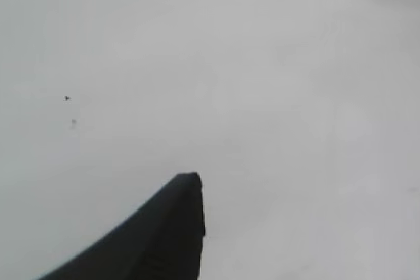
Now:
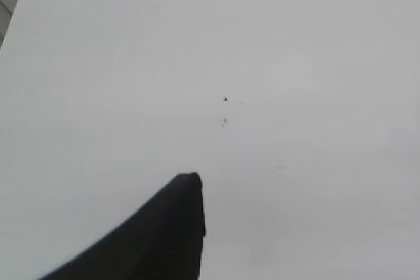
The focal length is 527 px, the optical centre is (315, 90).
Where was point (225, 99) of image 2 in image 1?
[67, 98]
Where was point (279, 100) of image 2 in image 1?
[128, 82]
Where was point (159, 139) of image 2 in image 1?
[5, 162]
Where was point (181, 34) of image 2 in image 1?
out of view
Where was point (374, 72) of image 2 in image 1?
[220, 24]
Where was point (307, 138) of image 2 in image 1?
[169, 113]
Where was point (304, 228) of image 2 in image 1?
hidden
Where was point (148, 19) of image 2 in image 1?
out of view
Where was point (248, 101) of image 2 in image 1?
[95, 92]
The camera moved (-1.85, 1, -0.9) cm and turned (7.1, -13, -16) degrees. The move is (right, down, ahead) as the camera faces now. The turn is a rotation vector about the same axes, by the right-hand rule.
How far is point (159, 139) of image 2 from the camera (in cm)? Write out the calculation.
Match in image 1: (5, 162)
Lens distortion: small
With the camera's turn undone = (5, 162) rotated by (-7.1, 13, 16) degrees = (130, 153)
Parallax in x = 130 − 159 = -29 px
Pixels from centre = 130 − 315 = -185 px
Depth = (focal length × move right − pixels from centre × move ahead) ÷ parallax = (527 × (-1.85) − (-185) × (-0.9)) ÷ (-29) = (-974.95 − 166.5) ÷ (-29) = -1141.45 ÷ (-29) = 39.4 cm
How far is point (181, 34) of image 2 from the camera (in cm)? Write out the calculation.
Match in image 1: out of view, so can't triangulate
Depth by eye ≈ 45.9 cm
